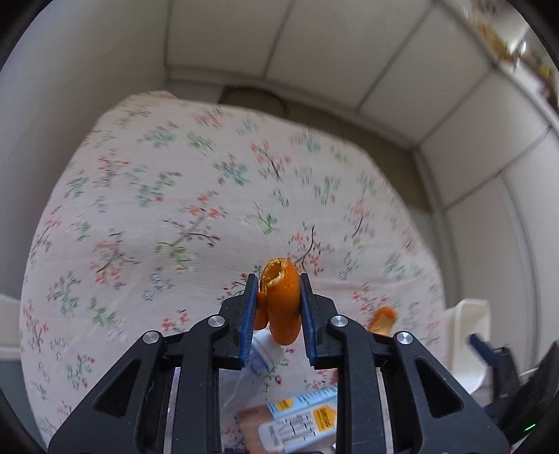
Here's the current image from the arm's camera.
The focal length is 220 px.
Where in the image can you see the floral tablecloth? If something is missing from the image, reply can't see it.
(x=157, y=210)
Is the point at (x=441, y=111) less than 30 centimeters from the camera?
nope
